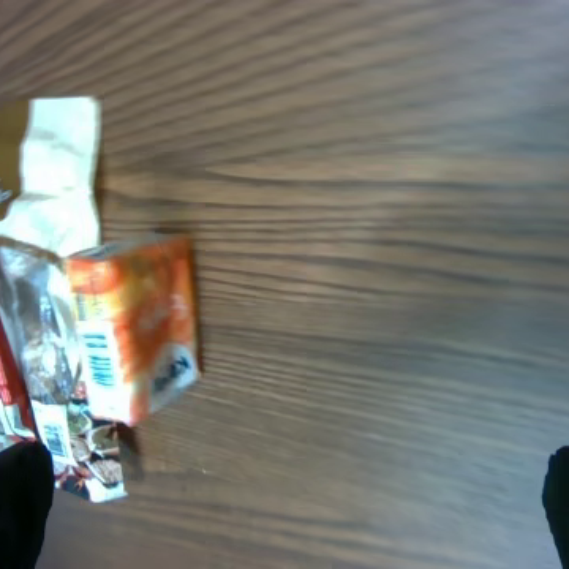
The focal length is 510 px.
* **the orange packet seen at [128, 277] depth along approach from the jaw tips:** 11.4 centimetres
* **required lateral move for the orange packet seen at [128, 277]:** Left
